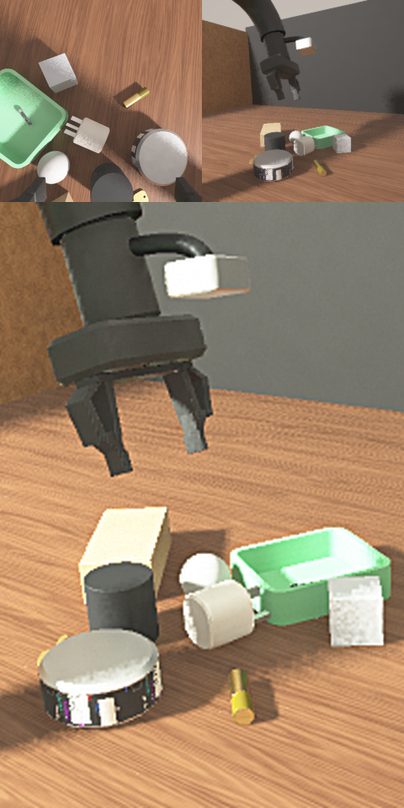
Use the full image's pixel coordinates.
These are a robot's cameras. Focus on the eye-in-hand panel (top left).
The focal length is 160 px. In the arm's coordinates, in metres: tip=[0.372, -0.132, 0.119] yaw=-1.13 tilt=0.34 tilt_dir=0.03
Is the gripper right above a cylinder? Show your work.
Cylinder: pixel (110, 191)
Where the gripper would land: (99, 152)
Offset right in the picture ~ 0.012 m
Offset up in the picture ~ -0.039 m
Picture right, in the arm's axes = (cos(yaw), sin(yaw)) = (cos(-1.13), sin(-1.13)) = (0.427, -0.904)
Picture up, in the arm's axes = (-sin(yaw), cos(yaw)) = (0.904, 0.427)
Move = offset right * picture right + offset up * picture up = 0.012 * (0.427, -0.904) + (-0.039) * (0.904, 0.427) = (-0.030, -0.028) m
New position = tip + move = (0.372, -0.132) + (-0.030, -0.028) = (0.342, -0.160) m
Distance to move = sqrt((-0.030)**2 + (-0.028)**2) = 0.041 m
Lined up (within 0.02 m)? 0.041 >= 0.02, so no
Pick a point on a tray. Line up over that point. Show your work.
Tray: pixel (8, 125)
Where the gripper would land: (99, 152)
Offset right in the picture ~ -0.137 m
Offset up in the picture ~ 0.042 m
Picture right, in the arm's axes = (cos(yaw), sin(yaw)) = (cos(-1.13), sin(-1.13)) = (0.427, -0.904)
Picture up, in the arm's axes = (-sin(yaw), cos(yaw)) = (0.904, 0.427)
Move = offset right * picture right + offset up * picture up = -0.137 * (0.427, -0.904) + 0.042 * (0.904, 0.427) = (-0.021, 0.142) m
New position = tip + move = (0.372, -0.132) + (-0.021, 0.142) = (0.351, 0.010) m
Distance to move = sqrt((-0.021)**2 + 0.142**2) = 0.144 m
Lined up to begin with (within 0.02 m)? 0.144 >= 0.02, so no
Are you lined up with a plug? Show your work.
Plug: pixel (89, 134)
Where the gripper would land: (99, 152)
Offset right in the picture ~ -0.017 m
Offset up in the picture ~ 0.031 m
Picture right, in the arm's axes = (cos(yaw), sin(yaw)) = (cos(-1.13), sin(-1.13)) = (0.427, -0.904)
Picture up, in the arm's axes = (-sin(yaw), cos(yaw)) = (0.904, 0.427)
Move = offset right * picture right + offset up * picture up = -0.017 * (0.427, -0.904) + 0.031 * (0.904, 0.427) = (0.021, 0.029) m
New position = tip + move = (0.372, -0.132) + (0.021, 0.029) = (0.393, -0.103) m
Distance to move = sqrt(0.021**2 + 0.029**2) = 0.036 m
Lined up (within 0.02 m)? 0.036 >= 0.02, so no
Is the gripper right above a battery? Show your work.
Battery: pixel (135, 97)
Where the gripper would land: (99, 152)
Offset right in the picture ~ 0.058 m
Offset up in the picture ~ 0.090 m
Picture right, in the arm's axes = (cos(yaw), sin(yaw)) = (cos(-1.13), sin(-1.13)) = (0.427, -0.904)
Picture up, in the arm's axes = (-sin(yaw), cos(yaw)) = (0.904, 0.427)
Move = offset right * picture right + offset up * picture up = 0.058 * (0.427, -0.904) + 0.090 * (0.904, 0.427) = (0.106, -0.014) m
New position = tip + move = (0.372, -0.132) + (0.106, -0.014) = (0.478, -0.146) m
Distance to move = sqrt(0.106**2 + (-0.014)**2) = 0.107 m
Lined up (within 0.02 m)? 0.107 >= 0.02, so no
